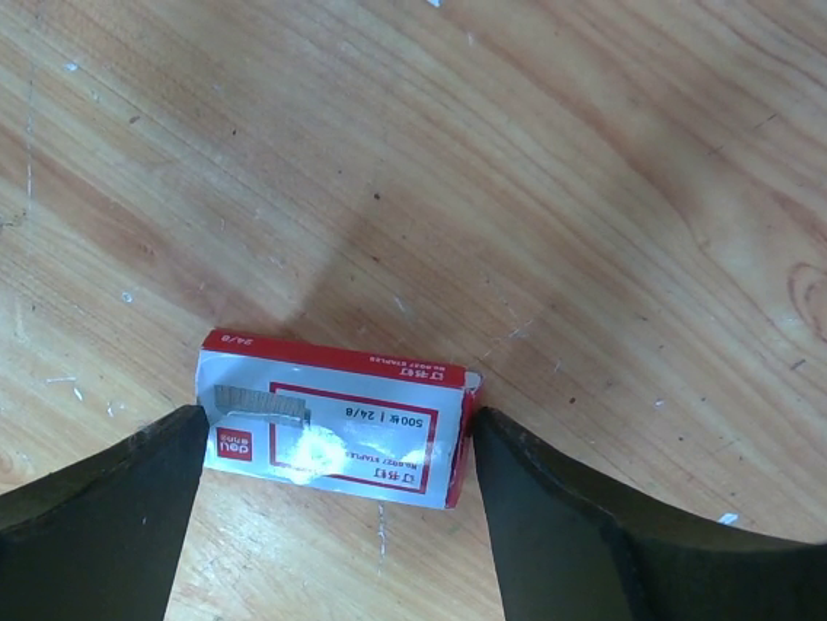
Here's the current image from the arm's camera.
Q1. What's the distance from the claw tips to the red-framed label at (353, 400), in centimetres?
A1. 1.1 centimeters.

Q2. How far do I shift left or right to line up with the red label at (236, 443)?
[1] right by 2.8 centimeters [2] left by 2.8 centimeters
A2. [2]

